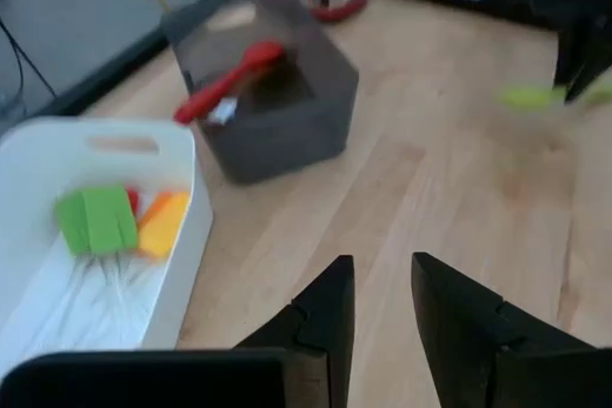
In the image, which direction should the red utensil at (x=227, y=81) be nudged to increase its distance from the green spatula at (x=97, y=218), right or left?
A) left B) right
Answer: B
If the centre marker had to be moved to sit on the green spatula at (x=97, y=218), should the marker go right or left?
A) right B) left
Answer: B
